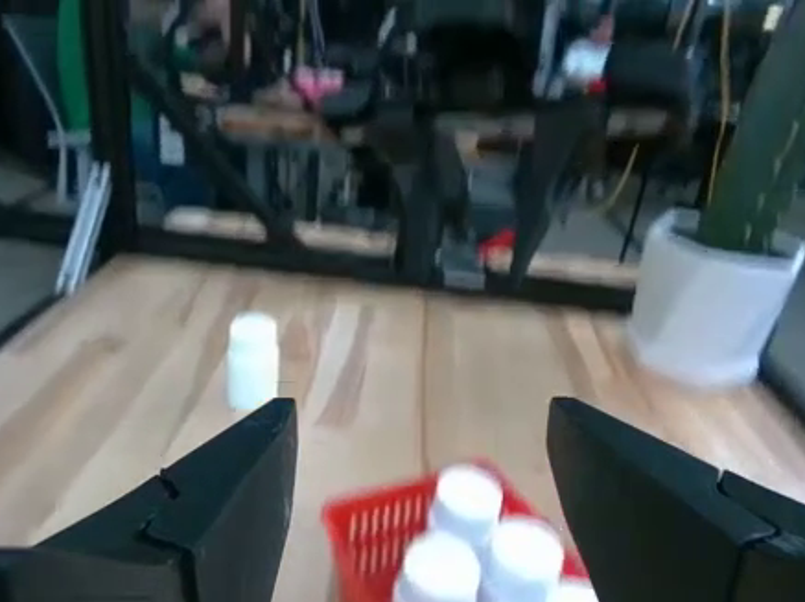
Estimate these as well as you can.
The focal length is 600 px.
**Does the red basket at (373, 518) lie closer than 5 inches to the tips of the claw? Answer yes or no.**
No.

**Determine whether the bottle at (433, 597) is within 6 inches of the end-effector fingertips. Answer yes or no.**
No.

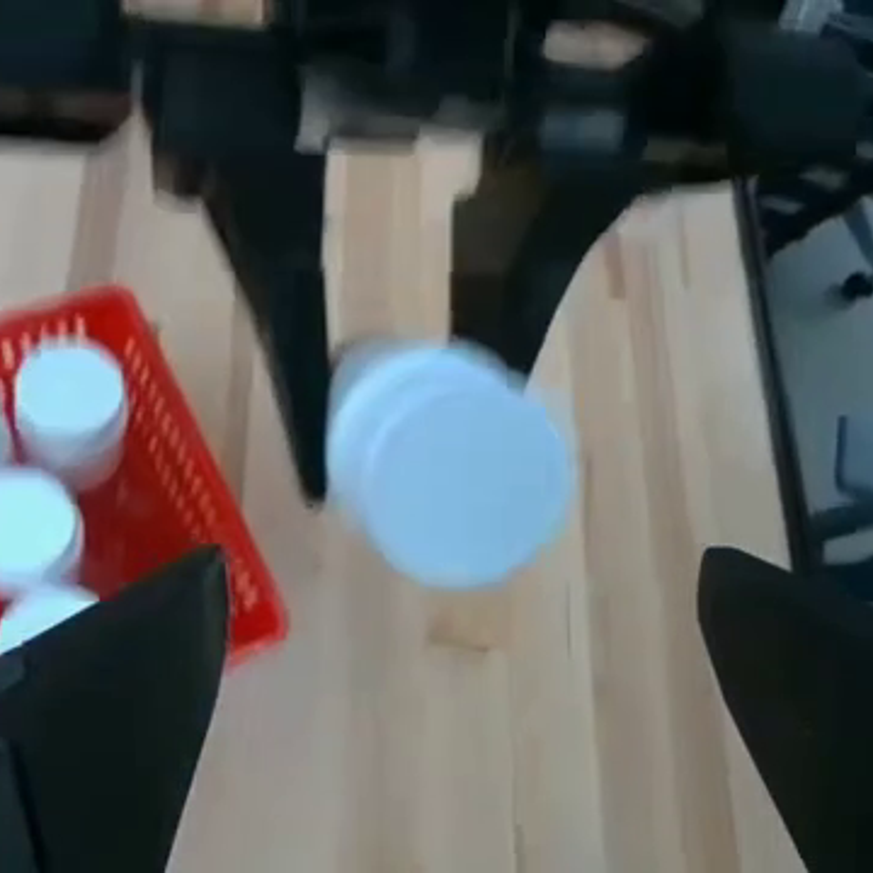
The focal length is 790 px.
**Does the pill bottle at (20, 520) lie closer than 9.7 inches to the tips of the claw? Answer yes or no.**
Yes.

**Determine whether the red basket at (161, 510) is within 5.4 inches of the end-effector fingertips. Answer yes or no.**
No.

